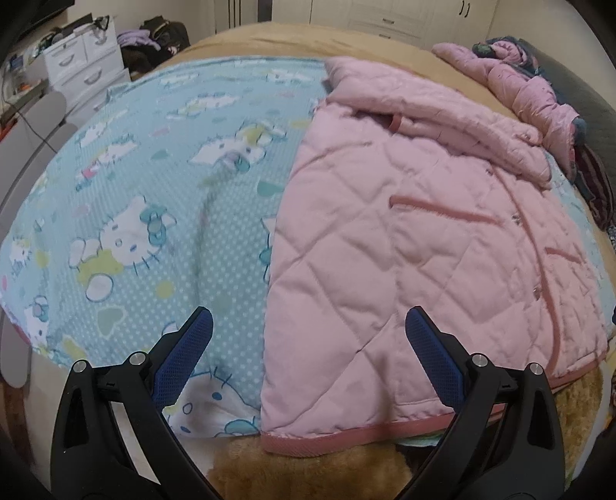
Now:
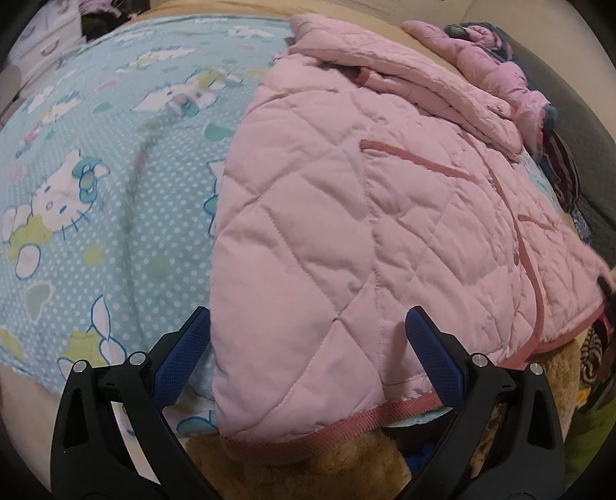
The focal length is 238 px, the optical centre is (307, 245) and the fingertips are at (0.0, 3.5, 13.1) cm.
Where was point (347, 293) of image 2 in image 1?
[370, 331]
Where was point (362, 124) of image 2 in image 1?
[392, 178]
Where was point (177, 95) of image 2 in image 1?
[229, 152]
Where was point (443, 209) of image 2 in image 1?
[461, 256]
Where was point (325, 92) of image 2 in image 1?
[359, 148]
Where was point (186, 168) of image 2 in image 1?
[243, 222]
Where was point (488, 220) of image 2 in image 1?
[506, 260]
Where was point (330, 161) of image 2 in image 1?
[362, 221]
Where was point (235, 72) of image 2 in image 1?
[279, 125]
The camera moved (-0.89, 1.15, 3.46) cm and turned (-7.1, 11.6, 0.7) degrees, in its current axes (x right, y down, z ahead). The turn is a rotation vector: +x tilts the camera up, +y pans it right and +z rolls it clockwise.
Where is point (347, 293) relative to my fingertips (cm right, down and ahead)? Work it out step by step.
In image 1: (370, 331)
Lens distortion: too large to triangulate
Depth ~ 11.3 cm
Right of the camera ~ 2.0 cm
Down from the camera ~ 2.4 cm
From the fingertips = (right, down, depth) - fingertips = (2.0, 2.4, 11.3) - (0.0, 3.5, 13.1) = (2.0, -1.1, -1.8) cm
Would the fingertips close on that exact spot? maybe
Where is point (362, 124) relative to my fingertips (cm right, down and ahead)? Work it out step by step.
In image 1: (392, 178)
Lens distortion: too large to triangulate
Depth ~ 17.3 cm
Right of the camera ~ 4.5 cm
Down from the camera ~ -9.9 cm
From the fingertips = (right, down, depth) - fingertips = (4.5, -9.9, 17.3) - (0.0, 3.5, 13.1) = (4.5, -13.4, 4.2) cm
Would the fingertips close on that exact spot? no
